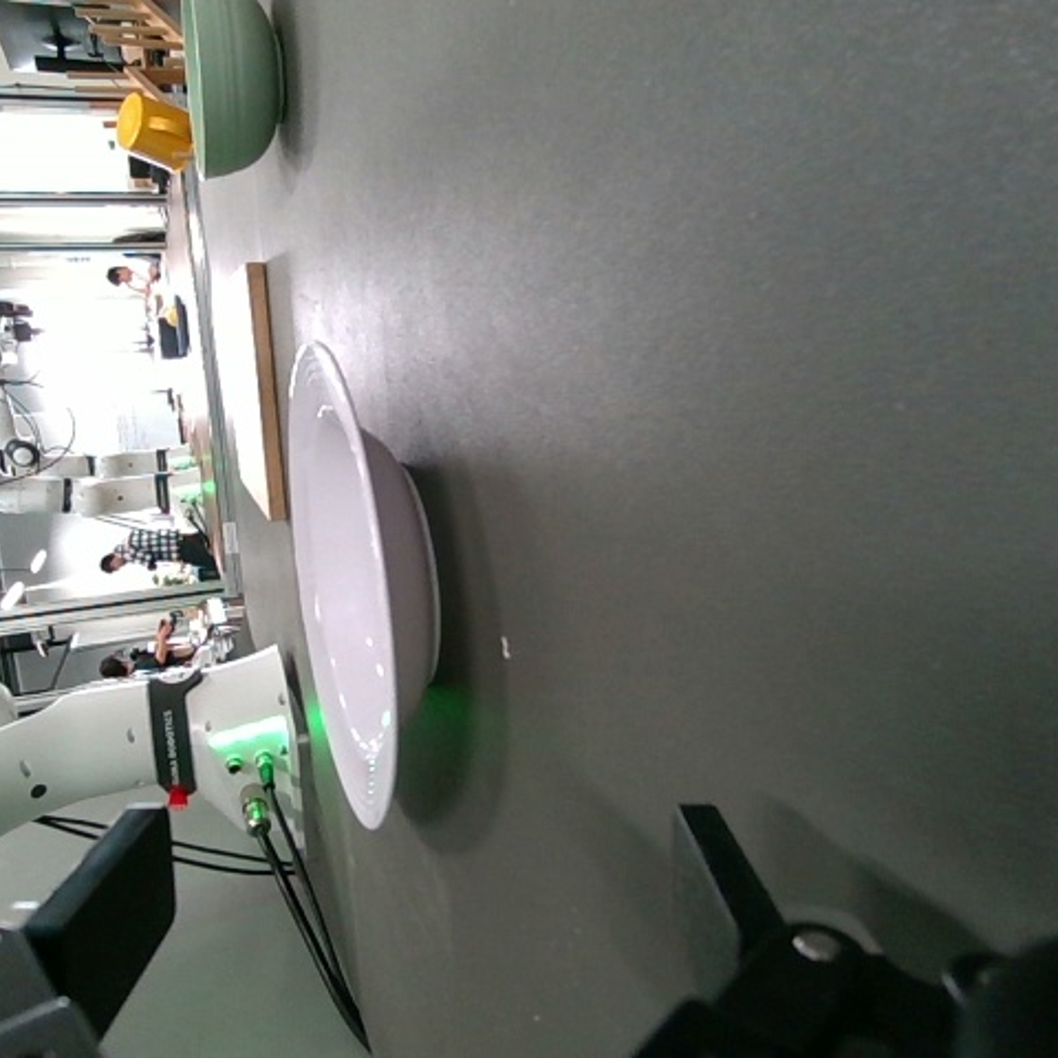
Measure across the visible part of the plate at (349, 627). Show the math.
Actual size ≈ 15.2 cm
Edge pixels: (344, 383), (392, 790)
Size in pixels = √((392 - 344)² + (790 - 383)²) = 410 px
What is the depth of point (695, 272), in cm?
16.8
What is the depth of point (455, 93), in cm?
27.5
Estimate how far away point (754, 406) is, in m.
0.155
